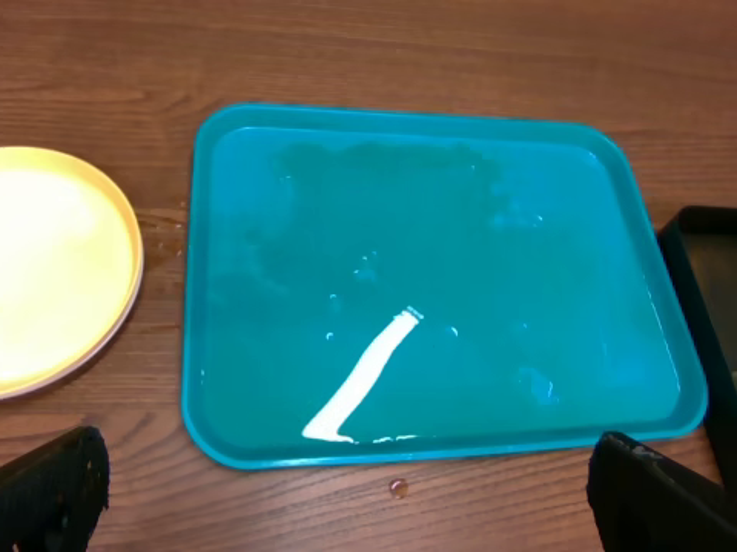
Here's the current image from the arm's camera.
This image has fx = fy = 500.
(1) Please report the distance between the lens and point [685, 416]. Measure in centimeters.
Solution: The depth is 40.5 cm.
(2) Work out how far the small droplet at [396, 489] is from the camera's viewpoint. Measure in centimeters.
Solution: It's roughly 34.6 cm from the lens.
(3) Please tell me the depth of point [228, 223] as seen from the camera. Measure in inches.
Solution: It's 15.7 in away.
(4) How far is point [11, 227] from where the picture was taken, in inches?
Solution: About 13.8 in.
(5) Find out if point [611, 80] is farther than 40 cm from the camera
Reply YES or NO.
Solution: YES.
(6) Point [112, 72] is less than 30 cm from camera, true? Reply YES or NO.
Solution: NO.
